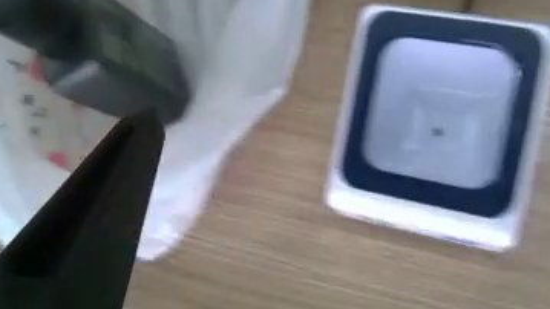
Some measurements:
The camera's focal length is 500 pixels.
Give the depth of the point at [380, 144] relative to the camera. A rough figure will do.

about 25 centimetres

Give the depth of the point at [294, 259] relative to the camera. A rough figure will do.

about 30 centimetres

Give the depth of the point at [212, 22] relative to the camera. A rough figure will do.

about 33 centimetres

